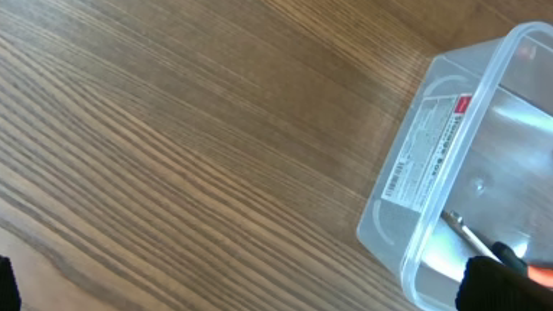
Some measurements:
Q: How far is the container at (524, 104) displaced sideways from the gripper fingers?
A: 9.1 inches to the right, approximately.
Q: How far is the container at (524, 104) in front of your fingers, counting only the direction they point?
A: That'd be 10.9 inches.
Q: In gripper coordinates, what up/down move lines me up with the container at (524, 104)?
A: Shift 3.6 inches down.
